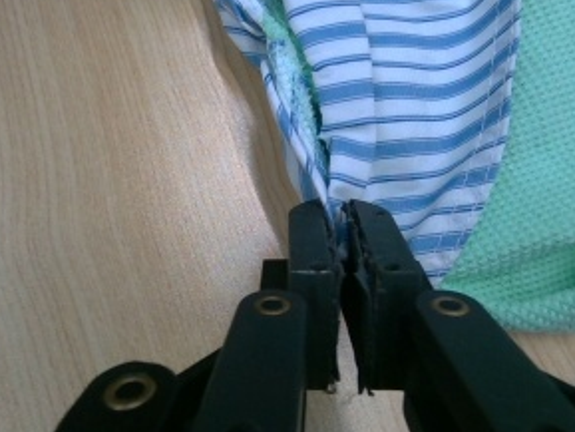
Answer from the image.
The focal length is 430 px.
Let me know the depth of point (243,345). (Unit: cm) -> Maybe 6.1 centimetres.
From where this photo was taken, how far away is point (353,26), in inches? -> It's about 3.7 inches away.
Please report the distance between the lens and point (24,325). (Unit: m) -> Estimated at 0.104 metres.
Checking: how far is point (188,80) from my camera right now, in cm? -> The depth is 13.0 centimetres.
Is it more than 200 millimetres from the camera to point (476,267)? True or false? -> False
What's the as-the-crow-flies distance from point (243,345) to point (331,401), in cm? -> Straight line: 5.9 centimetres.
